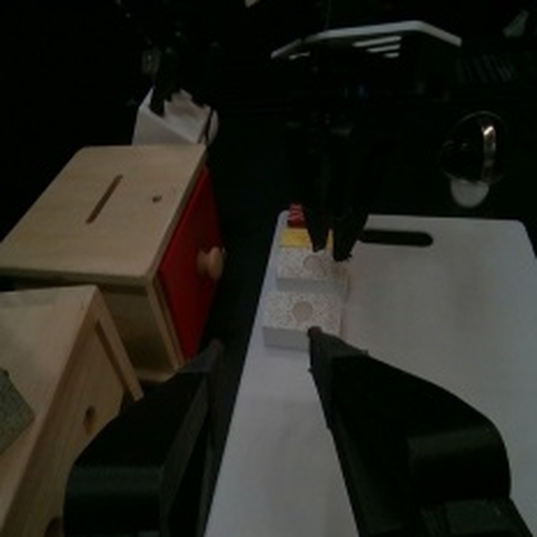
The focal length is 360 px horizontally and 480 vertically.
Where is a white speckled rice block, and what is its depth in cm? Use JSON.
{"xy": [288, 318], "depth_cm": 34.0}
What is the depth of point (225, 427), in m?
0.308
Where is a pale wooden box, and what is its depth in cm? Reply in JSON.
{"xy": [63, 350], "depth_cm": 20.0}
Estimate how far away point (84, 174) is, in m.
0.362
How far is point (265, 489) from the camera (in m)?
0.272
